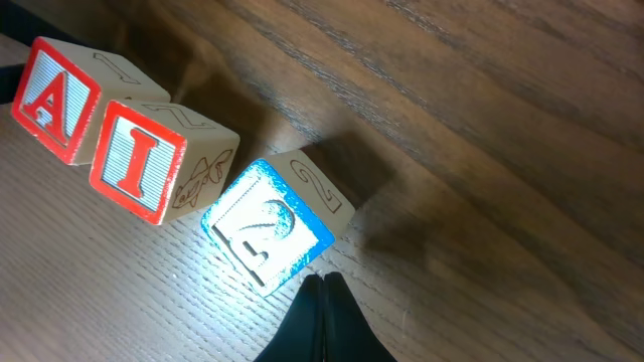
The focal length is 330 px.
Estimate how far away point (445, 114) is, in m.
0.099
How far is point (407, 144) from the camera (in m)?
0.103
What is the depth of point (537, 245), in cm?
9.7
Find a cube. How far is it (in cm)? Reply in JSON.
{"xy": [76, 75], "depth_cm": 9.8}
